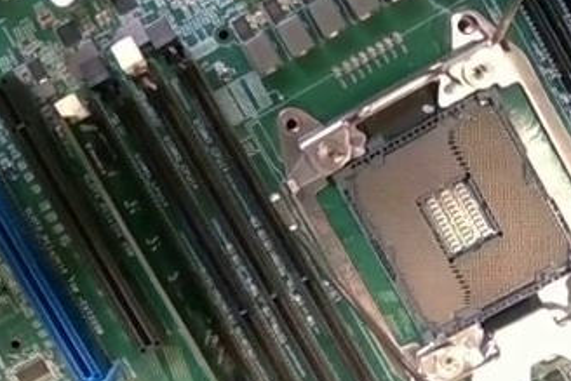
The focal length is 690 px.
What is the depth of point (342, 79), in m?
0.199
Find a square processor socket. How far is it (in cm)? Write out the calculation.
Location: (451, 202)
Endpoints: (412, 130), (509, 307)
Span in pixels = √((509 − 412)² + (307 − 130)²) = 202 px
Real span ≈ 5.9 cm
Distance from the camera = focal length × real span / span in pixels = 690 × 5.9 / 202 = 20.2 cm
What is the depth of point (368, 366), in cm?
20.4
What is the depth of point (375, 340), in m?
0.204
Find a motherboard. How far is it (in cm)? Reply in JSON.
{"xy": [192, 145], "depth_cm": 19.7}
